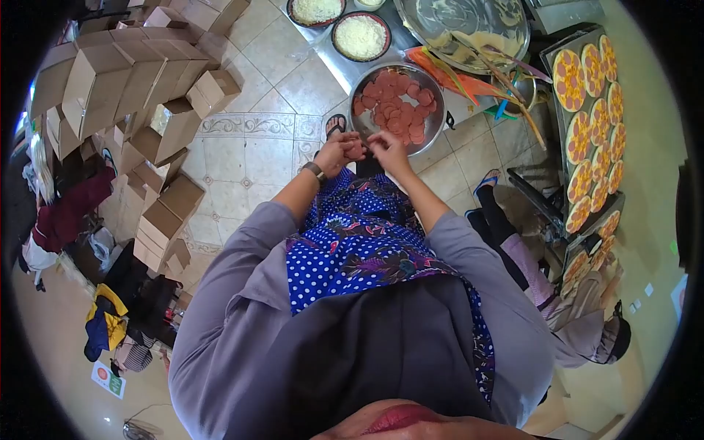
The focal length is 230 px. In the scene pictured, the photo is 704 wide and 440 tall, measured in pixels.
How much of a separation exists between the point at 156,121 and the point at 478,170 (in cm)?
201.6

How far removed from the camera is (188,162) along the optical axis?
3.902 feet

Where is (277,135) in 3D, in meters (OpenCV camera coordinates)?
(-0.412, -0.454, 1.152)

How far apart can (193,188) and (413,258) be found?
5.299 feet

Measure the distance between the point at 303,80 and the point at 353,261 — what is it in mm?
1074

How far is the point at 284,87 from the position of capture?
99.4 cm

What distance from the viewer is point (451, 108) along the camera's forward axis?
58.6 cm

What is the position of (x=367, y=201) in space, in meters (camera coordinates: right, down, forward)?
(0.032, -0.031, 0.444)

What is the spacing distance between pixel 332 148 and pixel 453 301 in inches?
14.62

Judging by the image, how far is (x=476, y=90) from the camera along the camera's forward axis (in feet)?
1.769

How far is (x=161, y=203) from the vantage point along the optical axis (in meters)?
0.875

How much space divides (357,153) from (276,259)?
1.197 ft

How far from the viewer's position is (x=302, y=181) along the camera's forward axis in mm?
428

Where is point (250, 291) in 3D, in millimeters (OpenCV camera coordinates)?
(-88, 65, 175)

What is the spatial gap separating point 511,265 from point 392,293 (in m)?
0.989

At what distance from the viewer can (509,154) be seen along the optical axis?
119.4 cm

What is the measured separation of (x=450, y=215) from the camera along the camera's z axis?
1.352 feet

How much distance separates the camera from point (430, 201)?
43.9 centimetres

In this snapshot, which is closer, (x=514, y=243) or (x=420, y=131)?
(x=420, y=131)
